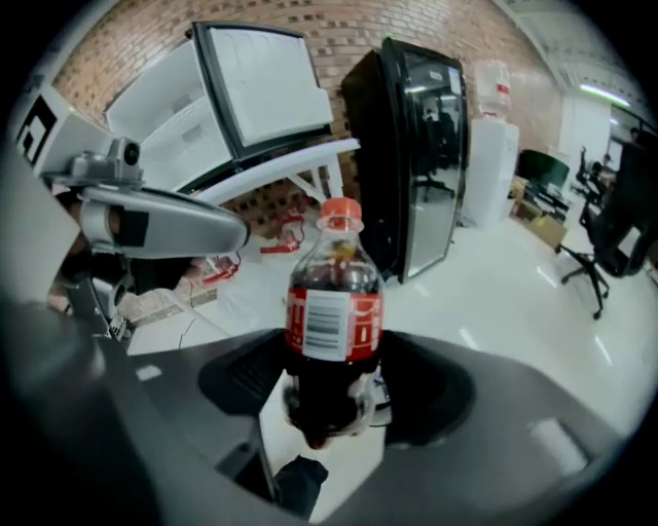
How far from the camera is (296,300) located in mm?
76

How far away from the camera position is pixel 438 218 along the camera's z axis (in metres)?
0.627

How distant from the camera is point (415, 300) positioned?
75.1 cm

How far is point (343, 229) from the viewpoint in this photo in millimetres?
93

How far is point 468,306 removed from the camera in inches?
24.83

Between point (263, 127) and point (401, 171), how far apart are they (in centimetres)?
47.3

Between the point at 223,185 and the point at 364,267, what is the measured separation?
310mm

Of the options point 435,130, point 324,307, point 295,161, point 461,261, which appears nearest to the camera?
point 324,307

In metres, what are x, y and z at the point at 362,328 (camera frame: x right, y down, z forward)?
(0.015, 0.034, 0.070)

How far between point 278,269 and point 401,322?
621mm

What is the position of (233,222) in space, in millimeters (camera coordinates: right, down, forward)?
(-59, -21, 84)

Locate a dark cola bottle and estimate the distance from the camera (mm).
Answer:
(331, 308), 68 mm

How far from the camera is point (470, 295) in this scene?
66.9 centimetres

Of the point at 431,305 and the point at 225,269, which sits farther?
the point at 431,305

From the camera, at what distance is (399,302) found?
769mm

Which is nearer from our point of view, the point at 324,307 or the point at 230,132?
the point at 324,307

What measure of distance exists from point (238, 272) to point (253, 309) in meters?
0.148

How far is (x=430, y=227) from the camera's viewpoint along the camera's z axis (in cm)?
64.1
